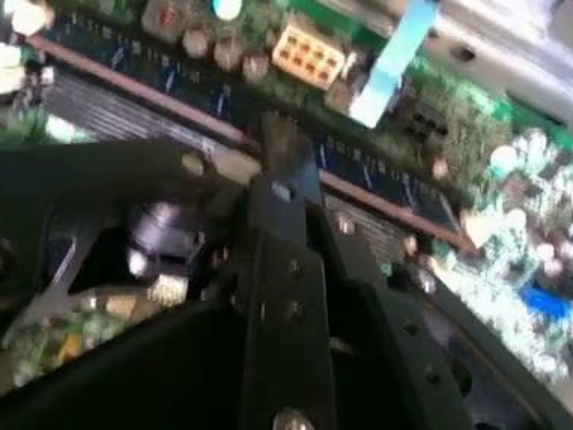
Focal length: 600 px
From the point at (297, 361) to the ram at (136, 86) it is four inches.
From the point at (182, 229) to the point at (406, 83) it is four inches.
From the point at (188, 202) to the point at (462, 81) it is four inches.
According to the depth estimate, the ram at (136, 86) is six inches from the camera.
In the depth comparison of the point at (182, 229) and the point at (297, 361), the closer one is the point at (297, 361).
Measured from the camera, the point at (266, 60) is six inches away.
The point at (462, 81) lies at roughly seven inches from the camera.
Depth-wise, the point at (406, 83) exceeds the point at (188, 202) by three inches.
